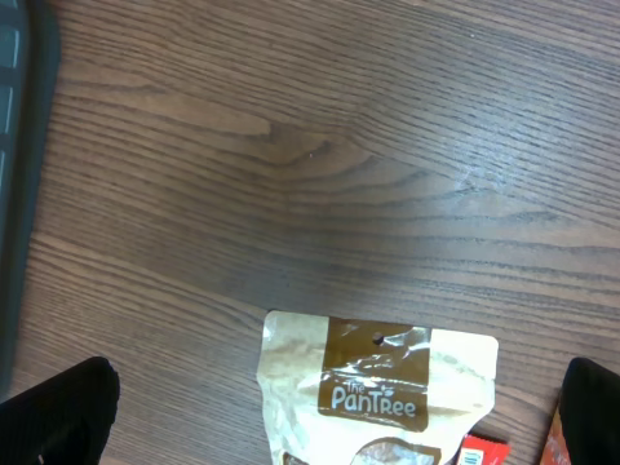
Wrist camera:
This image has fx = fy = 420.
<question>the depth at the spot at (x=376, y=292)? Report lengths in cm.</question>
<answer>27.9 cm.</answer>
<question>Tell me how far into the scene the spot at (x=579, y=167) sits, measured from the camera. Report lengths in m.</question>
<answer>0.246 m.</answer>
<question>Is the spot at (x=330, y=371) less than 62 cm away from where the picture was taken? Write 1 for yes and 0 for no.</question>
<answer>1</answer>
